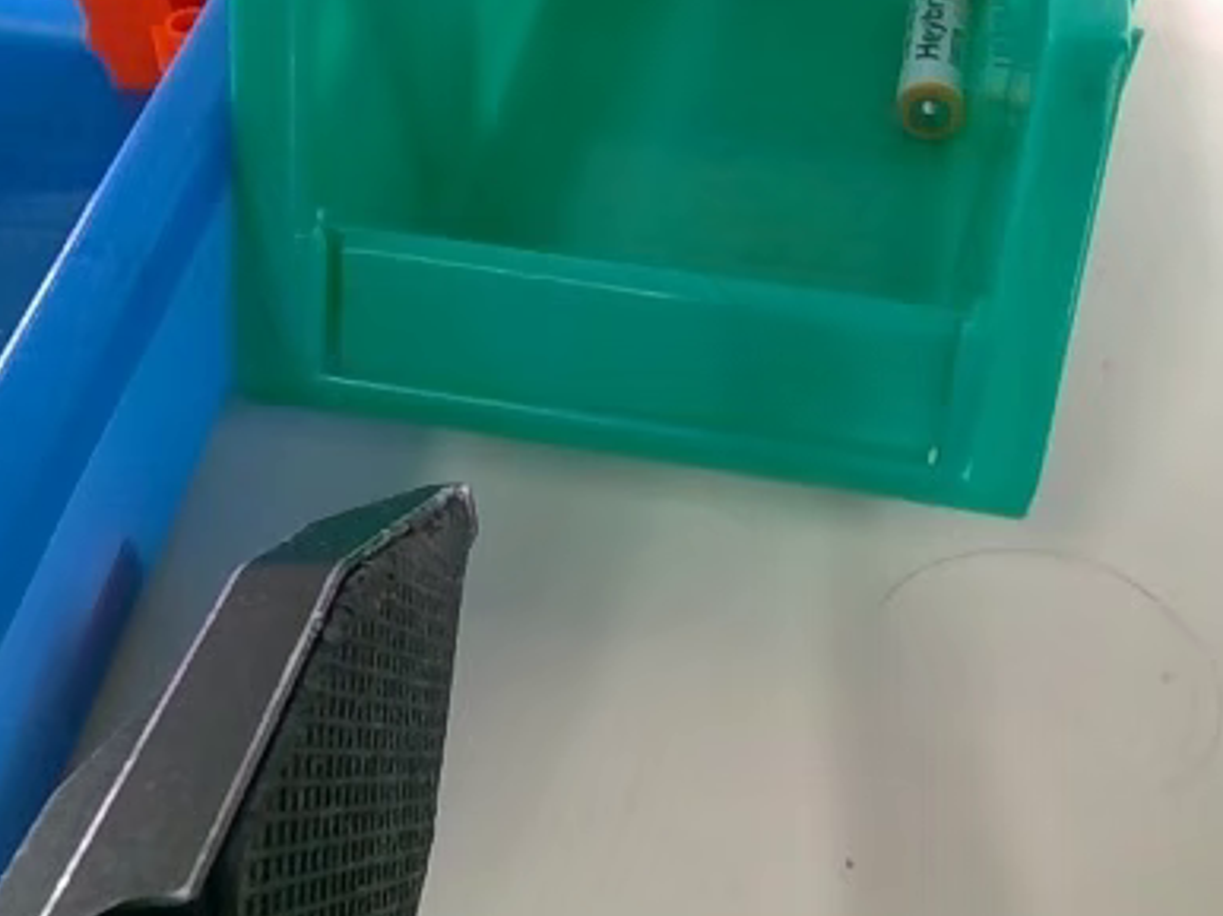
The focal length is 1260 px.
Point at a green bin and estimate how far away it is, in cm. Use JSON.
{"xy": [641, 347], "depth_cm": 19.8}
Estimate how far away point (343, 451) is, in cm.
20.2
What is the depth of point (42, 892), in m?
0.06
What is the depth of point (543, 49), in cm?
27.1
